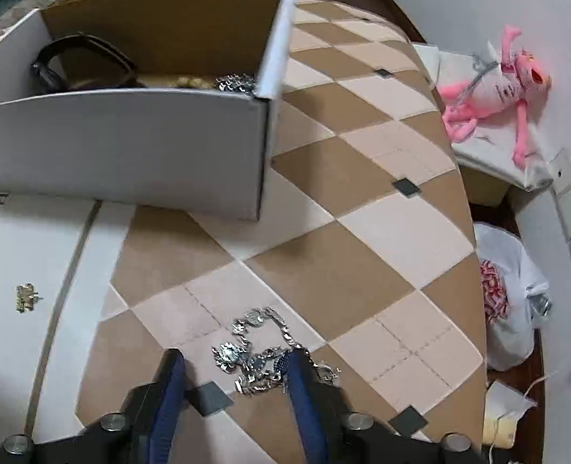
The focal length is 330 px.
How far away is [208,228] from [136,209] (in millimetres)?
38

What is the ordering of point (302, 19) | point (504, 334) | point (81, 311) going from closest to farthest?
point (81, 311)
point (302, 19)
point (504, 334)

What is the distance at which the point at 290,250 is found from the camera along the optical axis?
0.149 meters

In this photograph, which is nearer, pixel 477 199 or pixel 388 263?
pixel 388 263

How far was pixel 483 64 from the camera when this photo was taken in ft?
2.253

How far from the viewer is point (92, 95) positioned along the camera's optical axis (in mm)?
92

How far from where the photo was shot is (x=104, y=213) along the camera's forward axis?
0.486ft

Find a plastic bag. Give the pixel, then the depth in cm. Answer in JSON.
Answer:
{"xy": [506, 295], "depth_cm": 45.0}

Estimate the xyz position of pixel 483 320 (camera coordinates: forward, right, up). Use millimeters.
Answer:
(143, 102, -40)

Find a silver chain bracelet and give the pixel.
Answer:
(260,352)

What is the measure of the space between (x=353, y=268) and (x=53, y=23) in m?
0.252

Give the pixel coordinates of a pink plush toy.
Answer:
(498, 92)

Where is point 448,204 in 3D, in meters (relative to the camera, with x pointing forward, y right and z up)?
(0.176, 0.095, 0.018)

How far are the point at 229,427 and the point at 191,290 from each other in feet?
0.193

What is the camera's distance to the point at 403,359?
0.130 m

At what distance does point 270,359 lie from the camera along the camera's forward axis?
12.4 centimetres

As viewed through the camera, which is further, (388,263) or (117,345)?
(388,263)

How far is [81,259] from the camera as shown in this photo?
0.441ft

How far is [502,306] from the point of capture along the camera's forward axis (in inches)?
17.71

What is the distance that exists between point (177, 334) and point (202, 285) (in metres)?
0.023

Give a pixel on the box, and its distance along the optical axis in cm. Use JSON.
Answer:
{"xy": [130, 144], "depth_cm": 11.4}
